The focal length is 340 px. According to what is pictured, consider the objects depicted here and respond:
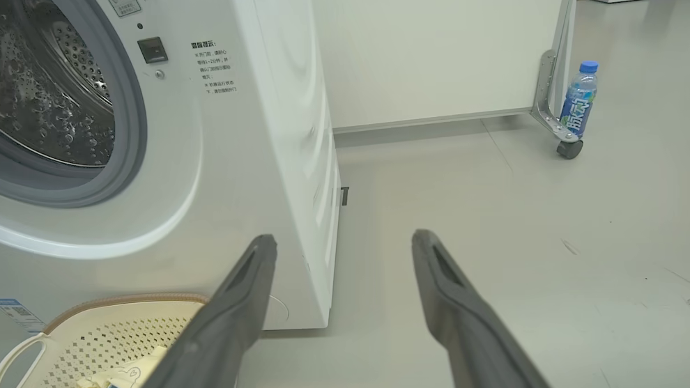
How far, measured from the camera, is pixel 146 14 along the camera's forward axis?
0.30 m

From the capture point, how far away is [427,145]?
3.406 feet

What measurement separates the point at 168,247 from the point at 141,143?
0.15 metres

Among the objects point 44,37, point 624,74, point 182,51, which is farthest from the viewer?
point 624,74

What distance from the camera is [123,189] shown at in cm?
42.8

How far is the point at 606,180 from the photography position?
2.638 feet

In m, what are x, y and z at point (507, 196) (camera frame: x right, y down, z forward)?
(0.379, 0.005, 0.811)

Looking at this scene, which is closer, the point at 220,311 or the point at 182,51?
the point at 220,311

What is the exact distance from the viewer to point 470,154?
970 mm

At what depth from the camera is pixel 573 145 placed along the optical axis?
873mm

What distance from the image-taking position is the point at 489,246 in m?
0.70

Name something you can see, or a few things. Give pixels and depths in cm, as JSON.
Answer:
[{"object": "basket", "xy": [74, 338], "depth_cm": 51.5}, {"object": "blue-capped bottle", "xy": [579, 101], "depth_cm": 90.3}, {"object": "wheeled white partition", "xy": [443, 33], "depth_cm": 87.5}]

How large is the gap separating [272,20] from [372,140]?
2.505 ft

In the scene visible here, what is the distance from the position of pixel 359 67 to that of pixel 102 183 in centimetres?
68.6

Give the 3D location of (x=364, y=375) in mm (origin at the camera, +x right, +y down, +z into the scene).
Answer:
(30, 275, 520)

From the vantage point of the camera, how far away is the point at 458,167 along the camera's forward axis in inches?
36.48

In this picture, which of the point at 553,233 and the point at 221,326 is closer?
the point at 221,326

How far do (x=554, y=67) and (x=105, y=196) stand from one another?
3.479ft
